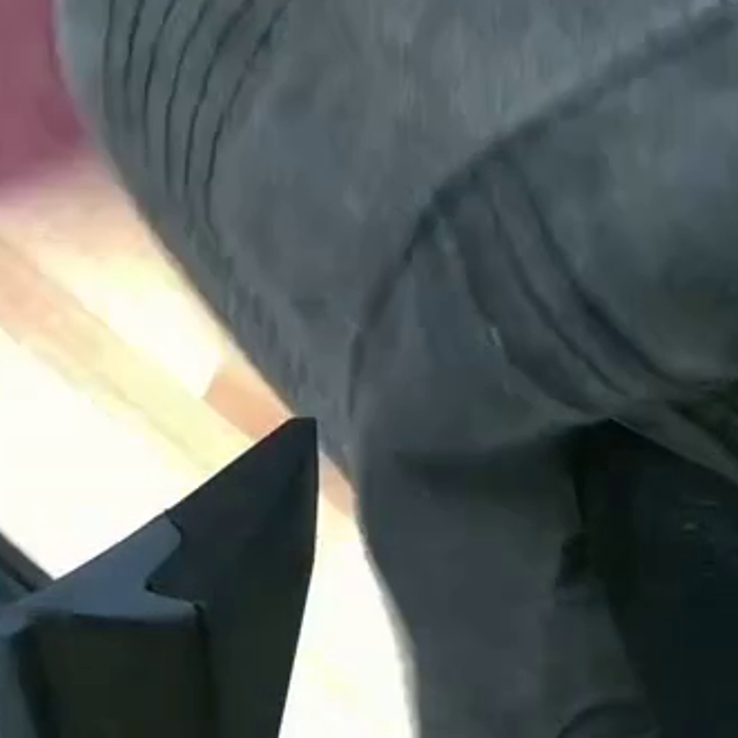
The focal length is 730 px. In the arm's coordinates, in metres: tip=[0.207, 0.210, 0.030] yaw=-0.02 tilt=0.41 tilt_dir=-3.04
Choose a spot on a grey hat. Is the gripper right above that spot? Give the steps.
Grey hat: at (618, 183)
Going straight down, the gripper lands at: (462, 461)
Gap right in the image ≈ 0.018 m
Gap up in the image ≈ 0.044 m
Image right, in the arm's axes = (cos(yaw), sin(yaw)) = (cos(-0.02), sin(-0.02)) = (1.000, -0.020)
Image up, in the arm's axes = (-sin(yaw), cos(yaw)) = (0.020, 1.000)
Move = gap right * image right + gap up * image up = 0.018 * (1.000, -0.020) + 0.044 * (0.020, 1.000) = (0.019, 0.044) m
Goal = tip + move = (0.207, 0.210) + (0.019, 0.044) = (0.226, 0.254) m
Length of the move = sqrt(0.019^2 + 0.044^2) = 0.048 m
Lined up (within 0.02 m)? 0.048 >= 0.02, so no
